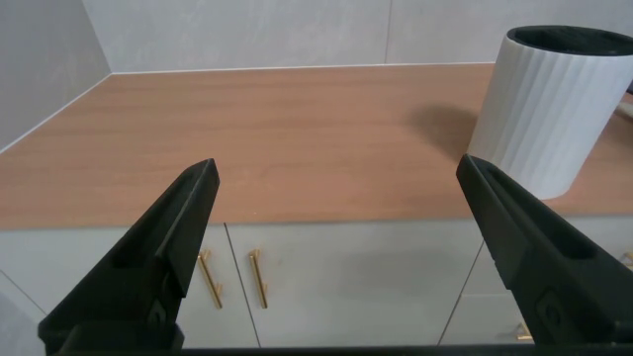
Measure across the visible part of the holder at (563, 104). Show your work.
Real span ≈ 15.3 cm
Endpoints: (495, 65), (603, 128)
Span in pixels = √((603 - 495)² + (128 - 65)²) = 125 px
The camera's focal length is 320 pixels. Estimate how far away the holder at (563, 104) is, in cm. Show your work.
Depth = focal length · real span / span in pixels = 320 · 15.3 / 125 = 39.2 cm
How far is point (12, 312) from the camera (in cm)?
58.7
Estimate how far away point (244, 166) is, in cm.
53.6
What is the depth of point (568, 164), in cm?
42.5
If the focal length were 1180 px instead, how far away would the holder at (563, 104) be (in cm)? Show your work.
Depth = focal length · real span / span in pixels = 1180 · 15.3 / 125 = 144.4 cm
